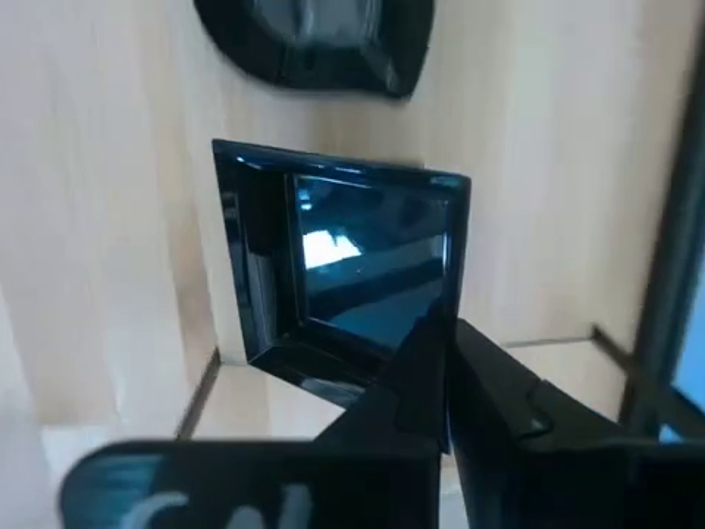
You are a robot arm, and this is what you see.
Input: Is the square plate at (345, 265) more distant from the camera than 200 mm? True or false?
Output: False
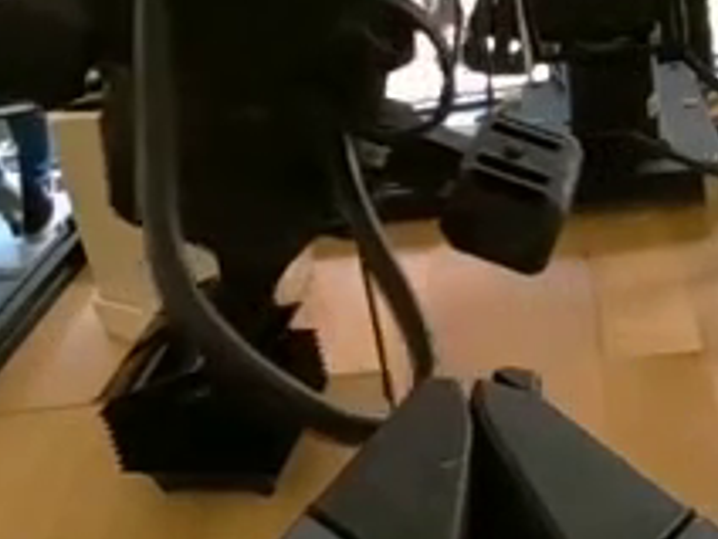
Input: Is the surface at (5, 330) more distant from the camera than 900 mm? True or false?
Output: False
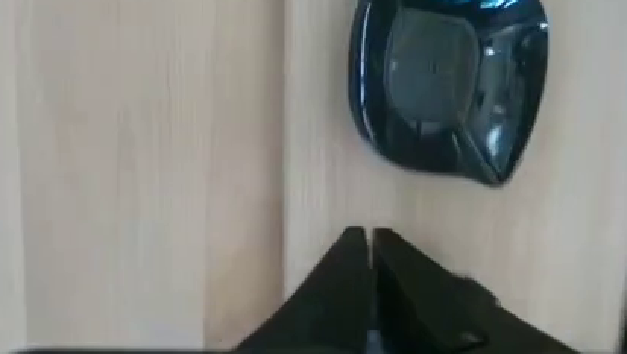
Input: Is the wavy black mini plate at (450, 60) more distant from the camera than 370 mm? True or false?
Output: False
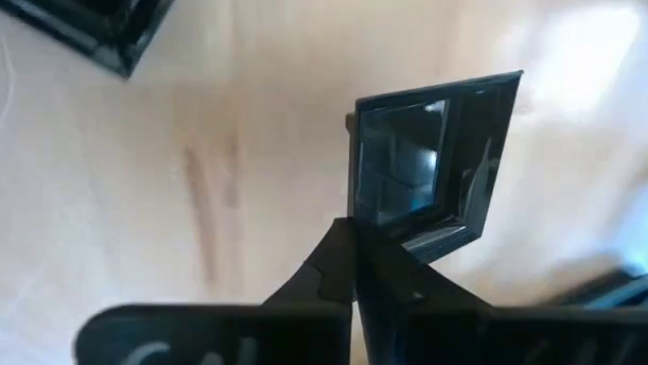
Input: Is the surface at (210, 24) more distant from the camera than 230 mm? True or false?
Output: False
